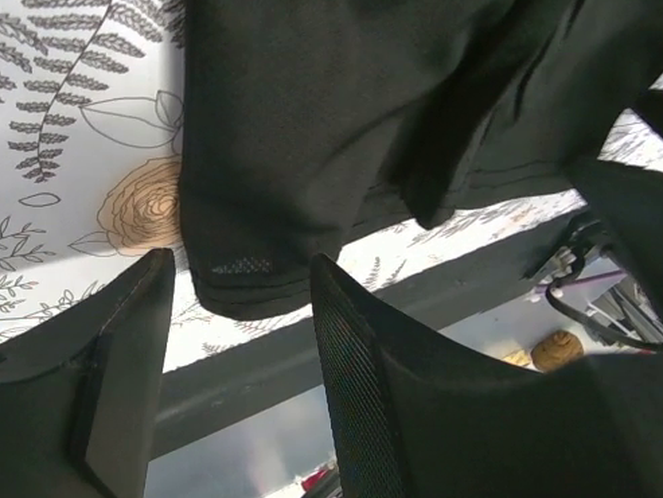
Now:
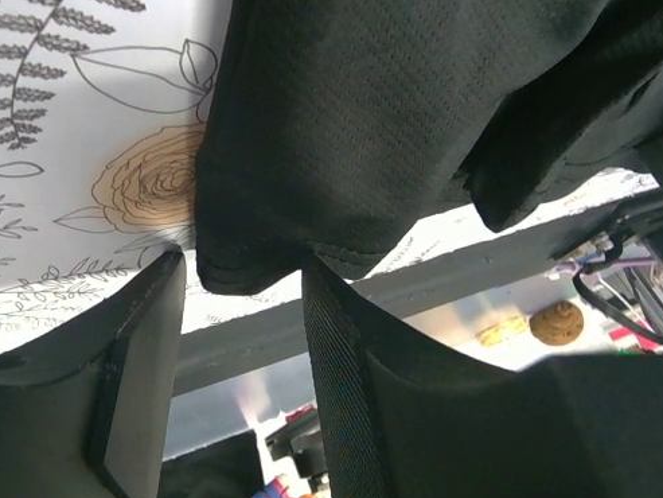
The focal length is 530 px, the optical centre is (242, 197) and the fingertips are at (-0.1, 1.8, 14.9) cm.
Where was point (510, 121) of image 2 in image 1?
[428, 136]
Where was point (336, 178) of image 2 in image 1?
[285, 193]
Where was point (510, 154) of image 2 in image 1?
[427, 162]
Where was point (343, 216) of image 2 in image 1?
[300, 228]
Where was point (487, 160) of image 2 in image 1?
[413, 171]
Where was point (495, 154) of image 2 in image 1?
[421, 166]
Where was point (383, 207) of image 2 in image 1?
[329, 218]
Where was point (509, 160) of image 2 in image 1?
[427, 167]
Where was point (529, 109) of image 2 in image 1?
[434, 124]
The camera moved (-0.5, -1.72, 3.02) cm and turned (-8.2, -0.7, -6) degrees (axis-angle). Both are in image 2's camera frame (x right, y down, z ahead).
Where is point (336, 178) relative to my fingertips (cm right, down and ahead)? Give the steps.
Same point in image 1: (285, 193)
Lens distortion: small
Without the rotation = (285, 193) rotated by (8.2, 0.7, 6) degrees = (296, 122)
Shift in y = 122 - 178 = -56 px
Pixels from centre = 122 - 197 = -75 px
Depth = (focal length × move down - pixels from centre × move ahead) / shift = (530 × (-1.72) - (-75) × 3.02) / (-56) = (-911.6 - (-226.5)) / (-56) = -685.1 / (-56) = 12.2 cm
Right of the camera = (x - centre x) × depth / focal length = (336 - 242) × 12.2 / 530 = 2.2 cm
Down from the camera = (y - centre y) × depth / focal length = (178 - 197) × 12.2 / 530 = -0.4 cm
Offset = (right, down, depth) - fingertips = (2.2, -0.4, 12.2) - (-0.1, 1.8, 14.9) = (2.3, -2.2, -2.7) cm
If I closed now, would that point be between the fingertips? no
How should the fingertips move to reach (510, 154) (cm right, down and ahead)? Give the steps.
Same point in image 1: (427, 162)
Lens distortion: small
Without the rotation = (427, 162) rotated by (8.2, 0.7, 6) degrees = (444, 105)
Shift in x = 444 - 510 = -66 px
Pixels from centre = 444 - 242 = 202 px
Depth = (focal length × move right - pixels from centre × move ahead) / shift = (530 × (-0.5) - 202 × 3.02) / (-66) = (-265 - 610.04) / (-66) = -875.04 / (-66) = 13.3 cm
Right of the camera = (x - centre x) × depth / focal length = (510 - 242) × 13.3 / 530 = 6.7 cm
Down from the camera = (y - centre y) × depth / focal length = (154 - 197) × 13.3 / 530 = -1.1 cm
Offset = (right, down, depth) - fingertips = (6.7, -1.1, 13.3) - (-0.1, 1.8, 14.9) = (6.8, -2.9, -1.6) cm
If I closed now, would that point be between the fingertips? no
